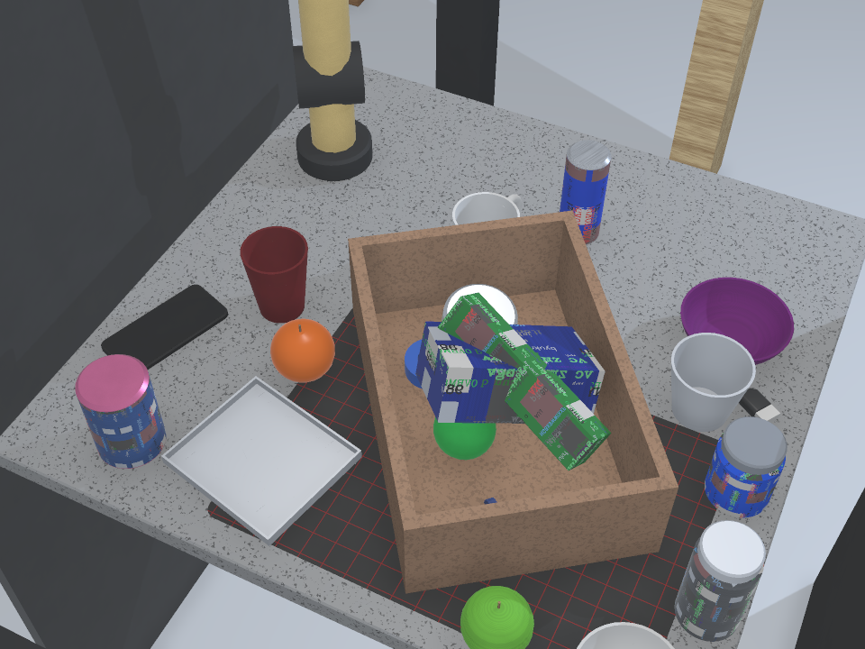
Distance of the bowl at (740, 315) from the lens, in centimetres?
Around 135 cm.
How far does the cup at (711, 375) lie from the point of view of this shot, in centimetres?
Approximately 127 cm.
Compute the depth of the jar at (746, 467) in camera coordinates. Report lengths in centimetres.
Estimated at 111 cm.
What's the z-distance of the point at (545, 519) from the camera, in centimetres?
The point at (545, 519) sits about 106 cm away.
